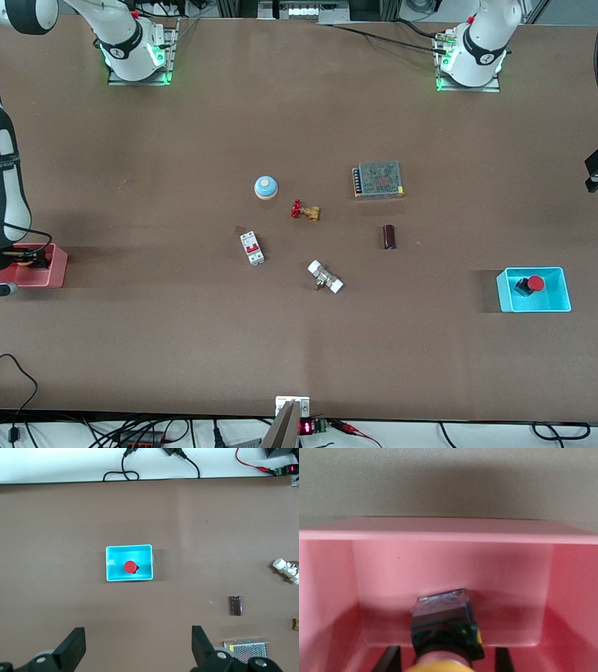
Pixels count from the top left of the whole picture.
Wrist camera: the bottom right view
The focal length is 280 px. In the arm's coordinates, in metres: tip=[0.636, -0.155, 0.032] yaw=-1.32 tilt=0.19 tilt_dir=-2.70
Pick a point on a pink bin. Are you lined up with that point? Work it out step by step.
Pink bin: pixel (310, 596)
Where the gripper would land: (450, 628)
Gap right in the picture ~ -0.063 m
Gap up in the picture ~ 0.052 m
Picture right, in the arm's axes = (cos(yaw), sin(yaw)) = (cos(-1.32), sin(-1.32)) = (0.248, -0.969)
Picture up, in the arm's axes = (-sin(yaw), cos(yaw)) = (0.969, 0.248)
Move = gap right * picture right + gap up * picture up = -0.063 * (0.248, -0.969) + 0.052 * (0.969, 0.248) = (0.035, 0.074) m
Target = tip + move = (0.636, -0.155) + (0.035, 0.074) = (0.671, -0.081) m
Length of the move = sqrt(0.035**2 + 0.074**2) = 0.082 m
Lined up (within 0.02 m)? 0.082 >= 0.02, so no
